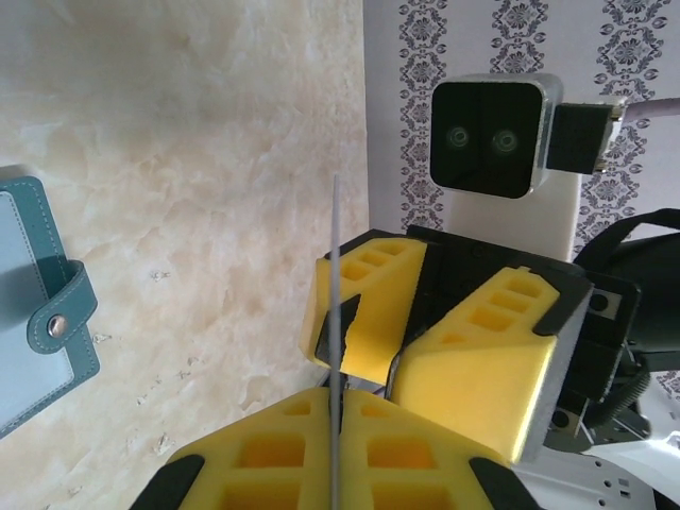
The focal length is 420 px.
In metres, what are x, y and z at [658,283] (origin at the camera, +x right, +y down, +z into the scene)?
(0.146, 0.011, 0.185)

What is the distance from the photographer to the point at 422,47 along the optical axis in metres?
0.620

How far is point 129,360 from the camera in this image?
0.247 m

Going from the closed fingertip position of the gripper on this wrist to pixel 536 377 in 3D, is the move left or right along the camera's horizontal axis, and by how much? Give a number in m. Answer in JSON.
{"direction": "right", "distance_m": 0.048}

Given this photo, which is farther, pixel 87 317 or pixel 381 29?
pixel 381 29

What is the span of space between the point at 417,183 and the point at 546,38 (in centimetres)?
26.2

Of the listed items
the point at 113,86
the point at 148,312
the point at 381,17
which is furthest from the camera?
the point at 381,17

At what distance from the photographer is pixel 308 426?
0.073 m

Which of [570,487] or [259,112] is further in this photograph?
[570,487]

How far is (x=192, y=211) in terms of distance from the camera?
11.40 inches

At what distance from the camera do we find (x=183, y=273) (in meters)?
0.286

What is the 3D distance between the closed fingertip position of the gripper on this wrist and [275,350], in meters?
0.328

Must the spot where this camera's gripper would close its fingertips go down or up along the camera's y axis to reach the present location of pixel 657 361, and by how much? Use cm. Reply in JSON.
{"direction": "down", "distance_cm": 2.0}

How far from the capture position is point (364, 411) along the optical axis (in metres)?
0.080

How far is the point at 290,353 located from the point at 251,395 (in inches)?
3.04

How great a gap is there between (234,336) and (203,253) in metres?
0.081

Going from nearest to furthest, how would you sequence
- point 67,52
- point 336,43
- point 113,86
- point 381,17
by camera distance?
point 67,52 < point 113,86 < point 336,43 < point 381,17

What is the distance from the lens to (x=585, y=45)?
54.7 cm

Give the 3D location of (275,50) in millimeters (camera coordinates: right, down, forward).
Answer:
(-52, -188, 377)

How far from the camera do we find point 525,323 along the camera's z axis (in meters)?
0.107

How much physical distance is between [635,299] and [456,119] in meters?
0.090

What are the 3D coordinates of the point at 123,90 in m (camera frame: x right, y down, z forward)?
(-0.117, -0.094, 0.232)

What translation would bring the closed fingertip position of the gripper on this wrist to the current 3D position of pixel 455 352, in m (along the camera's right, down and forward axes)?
(0.028, -0.012, 0.004)

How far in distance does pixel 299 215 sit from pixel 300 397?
1.201 feet

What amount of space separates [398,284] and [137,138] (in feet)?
0.609

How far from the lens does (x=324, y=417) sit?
3.03 inches
